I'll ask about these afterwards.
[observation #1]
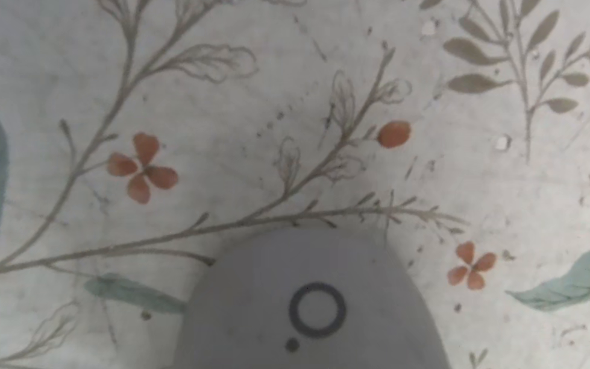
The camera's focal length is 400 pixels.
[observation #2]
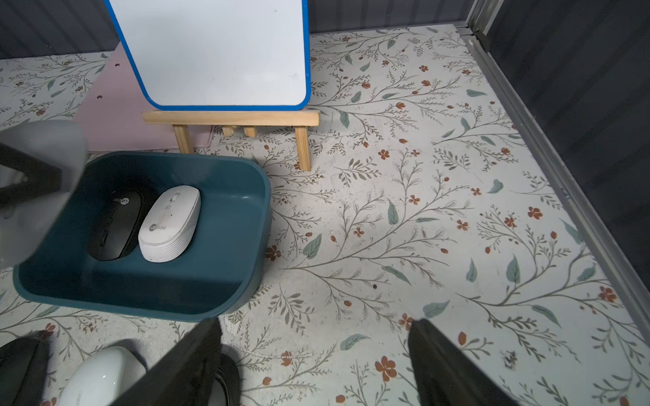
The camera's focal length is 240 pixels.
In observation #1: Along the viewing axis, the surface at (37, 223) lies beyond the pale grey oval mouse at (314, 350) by 21 mm.
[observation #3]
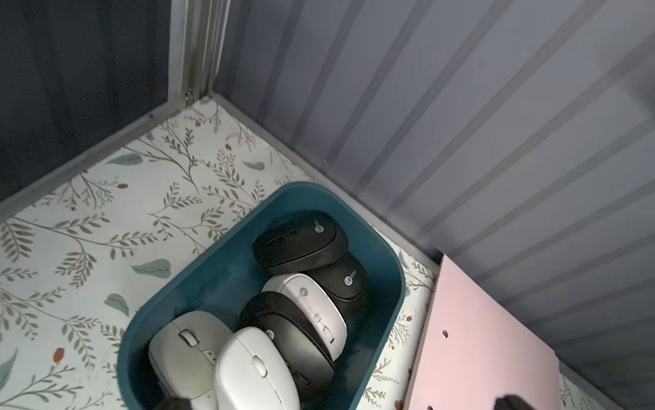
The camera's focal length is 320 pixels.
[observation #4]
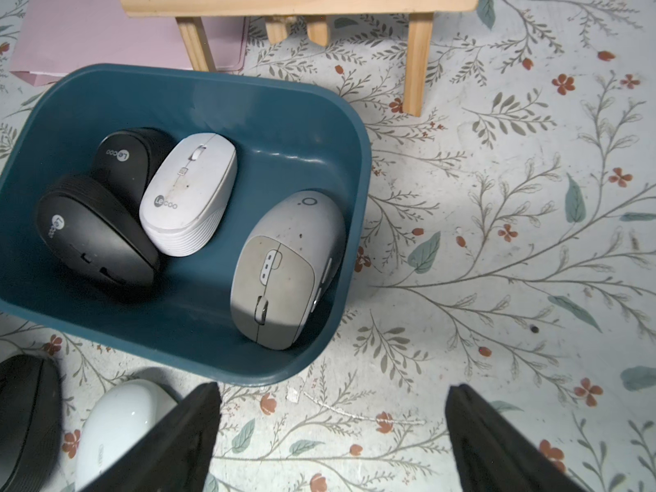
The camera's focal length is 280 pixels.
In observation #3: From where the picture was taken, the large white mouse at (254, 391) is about 216 mm away.
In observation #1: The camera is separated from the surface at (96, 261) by 94 mm.
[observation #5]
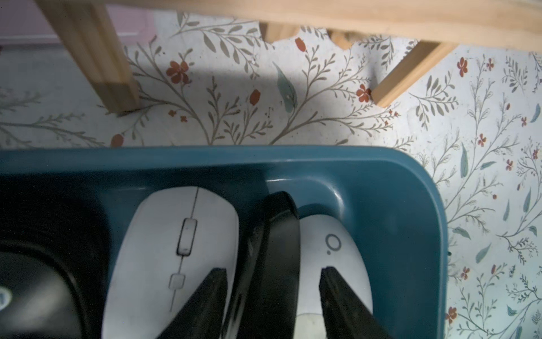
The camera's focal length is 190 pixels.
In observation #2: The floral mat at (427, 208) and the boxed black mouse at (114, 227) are 391 mm apart.
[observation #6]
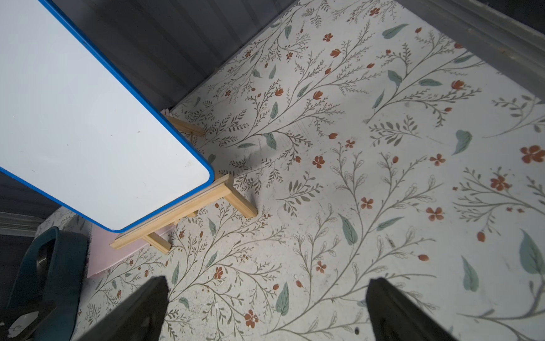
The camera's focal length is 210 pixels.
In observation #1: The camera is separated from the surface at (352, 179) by 96 mm.
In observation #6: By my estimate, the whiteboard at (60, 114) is 201 mm from the camera.
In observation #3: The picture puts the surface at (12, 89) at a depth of 270 mm.
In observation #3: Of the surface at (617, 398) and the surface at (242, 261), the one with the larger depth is the surface at (617, 398).
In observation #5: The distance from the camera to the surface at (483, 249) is 221 mm.
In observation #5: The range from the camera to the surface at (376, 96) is 148 mm.
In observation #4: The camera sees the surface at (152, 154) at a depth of 224 mm.
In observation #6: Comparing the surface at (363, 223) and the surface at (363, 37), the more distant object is the surface at (363, 37).
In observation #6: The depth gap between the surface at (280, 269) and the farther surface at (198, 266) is 60 mm.
